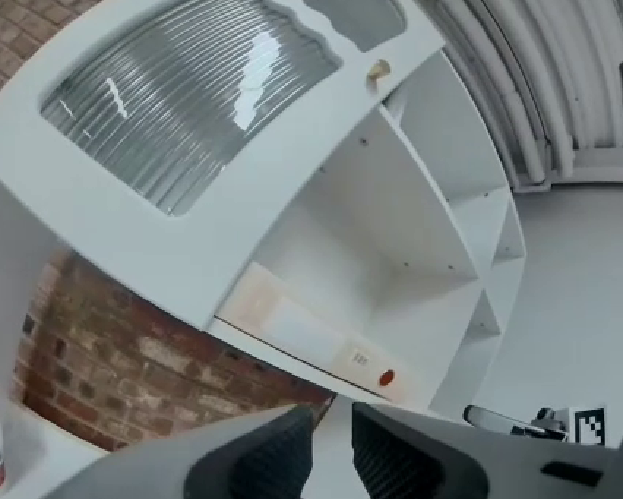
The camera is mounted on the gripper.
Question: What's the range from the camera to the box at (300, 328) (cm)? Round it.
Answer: 20 centimeters

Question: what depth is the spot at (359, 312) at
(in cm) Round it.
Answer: 53 centimeters

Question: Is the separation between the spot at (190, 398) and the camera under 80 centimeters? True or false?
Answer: True

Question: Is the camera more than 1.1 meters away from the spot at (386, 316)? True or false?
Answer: False

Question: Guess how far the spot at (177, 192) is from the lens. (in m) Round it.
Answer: 0.16 meters

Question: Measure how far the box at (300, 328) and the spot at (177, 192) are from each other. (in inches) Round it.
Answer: 6 inches

